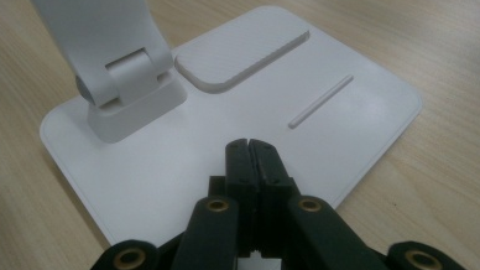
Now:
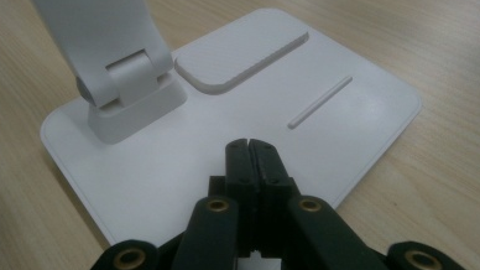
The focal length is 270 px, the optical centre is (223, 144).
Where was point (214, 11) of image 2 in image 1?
[215, 8]
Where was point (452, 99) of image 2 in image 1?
[453, 99]
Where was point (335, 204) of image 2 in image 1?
[335, 205]
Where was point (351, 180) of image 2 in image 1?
[351, 180]
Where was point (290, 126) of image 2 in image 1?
[290, 126]
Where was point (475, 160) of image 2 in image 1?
[475, 160]
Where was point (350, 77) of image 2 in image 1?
[351, 76]
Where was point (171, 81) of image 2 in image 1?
[171, 79]
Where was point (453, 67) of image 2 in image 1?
[454, 66]
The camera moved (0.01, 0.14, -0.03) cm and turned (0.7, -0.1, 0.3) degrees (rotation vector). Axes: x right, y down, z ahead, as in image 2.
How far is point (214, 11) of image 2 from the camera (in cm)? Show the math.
In image 1: (215, 8)
Lens distortion: small
With the camera's turn undone = (215, 8) rotated by (-0.7, 0.1, -0.3) degrees = (215, 12)
Parallax in x = 215 - 214 = 1 px, too small to triangulate
Estimated depth ≈ 22.4 cm
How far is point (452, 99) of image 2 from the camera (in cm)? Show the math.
In image 1: (453, 99)
Lens distortion: small
With the camera's turn undone = (453, 99) rotated by (-0.7, 0.1, -0.3) degrees = (453, 101)
Parallax in y = 101 - 99 = 2 px, too small to triangulate
Estimated depth ≈ 16.8 cm
